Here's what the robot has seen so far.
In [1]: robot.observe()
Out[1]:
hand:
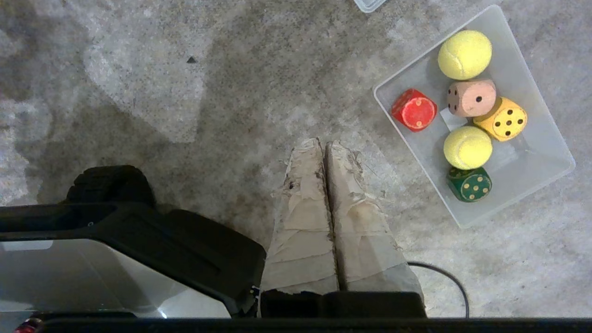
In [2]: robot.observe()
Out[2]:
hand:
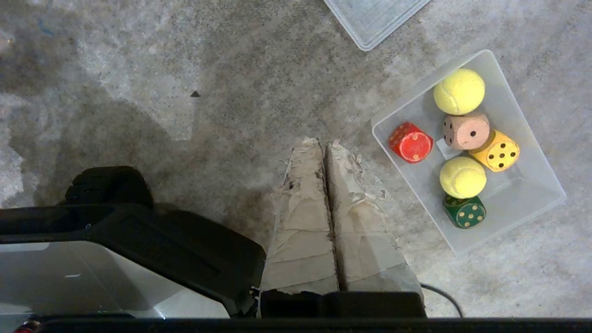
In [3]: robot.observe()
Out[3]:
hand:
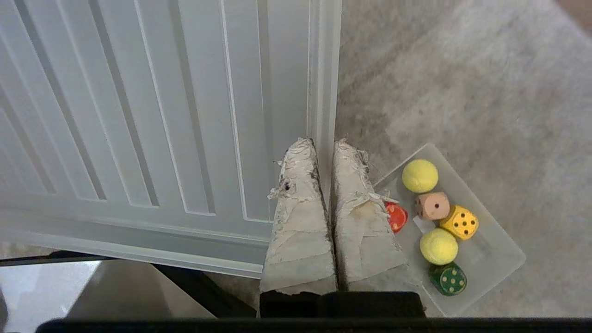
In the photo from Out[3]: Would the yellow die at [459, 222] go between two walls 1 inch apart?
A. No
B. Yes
A

